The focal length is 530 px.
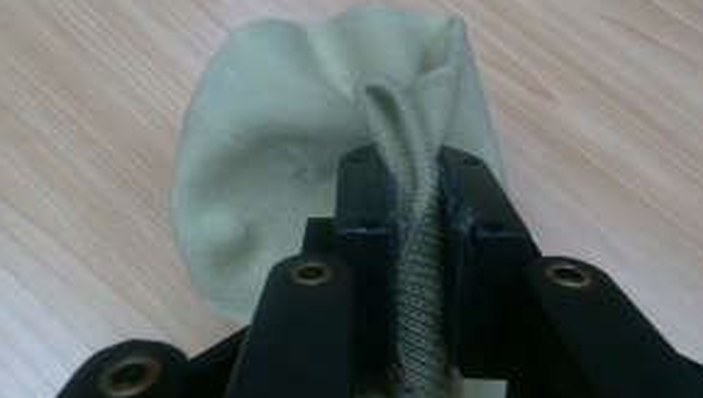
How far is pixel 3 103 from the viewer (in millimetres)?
190

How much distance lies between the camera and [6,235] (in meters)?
0.177

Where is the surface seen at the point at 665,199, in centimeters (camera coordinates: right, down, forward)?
(11.5, 0.0, 19.4)

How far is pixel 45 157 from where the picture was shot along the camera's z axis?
7.28 inches

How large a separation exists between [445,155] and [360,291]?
0.031m

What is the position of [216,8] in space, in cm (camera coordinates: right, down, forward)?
(-5.4, -7.6, 20.7)

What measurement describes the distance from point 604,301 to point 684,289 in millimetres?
144

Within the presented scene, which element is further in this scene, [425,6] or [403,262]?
[425,6]

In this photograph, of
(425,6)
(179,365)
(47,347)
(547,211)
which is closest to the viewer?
(179,365)

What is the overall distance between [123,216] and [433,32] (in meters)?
0.124

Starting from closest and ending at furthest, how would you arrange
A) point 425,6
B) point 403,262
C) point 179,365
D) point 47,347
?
point 179,365 < point 403,262 < point 47,347 < point 425,6

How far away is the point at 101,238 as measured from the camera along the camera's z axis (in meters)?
0.178

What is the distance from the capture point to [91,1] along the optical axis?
205mm

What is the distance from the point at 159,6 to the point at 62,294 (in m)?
0.113

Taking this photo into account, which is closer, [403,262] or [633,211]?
[403,262]

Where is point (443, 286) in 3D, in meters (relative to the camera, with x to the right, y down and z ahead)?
(0.015, 0.014, 0.088)

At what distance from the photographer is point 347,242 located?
78 millimetres

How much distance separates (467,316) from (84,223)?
0.479 feet

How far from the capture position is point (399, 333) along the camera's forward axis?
87 millimetres

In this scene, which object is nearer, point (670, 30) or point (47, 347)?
point (47, 347)

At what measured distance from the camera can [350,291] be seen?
0.070 m

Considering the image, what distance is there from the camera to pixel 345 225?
78 millimetres

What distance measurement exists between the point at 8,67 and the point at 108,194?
0.066 m
